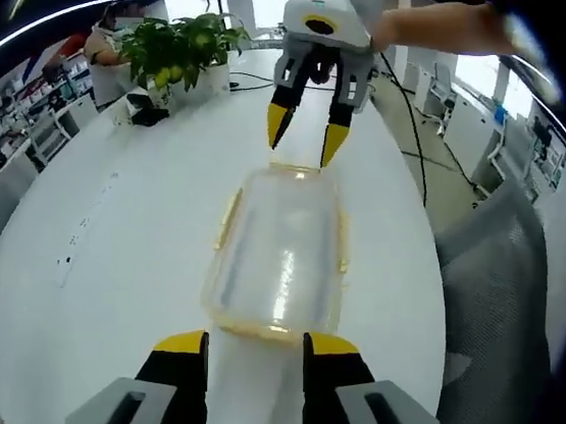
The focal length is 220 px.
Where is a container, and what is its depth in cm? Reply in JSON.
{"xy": [278, 262], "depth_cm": 25.1}
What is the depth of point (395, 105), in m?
2.351
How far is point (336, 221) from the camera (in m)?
0.278
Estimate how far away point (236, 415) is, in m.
0.157
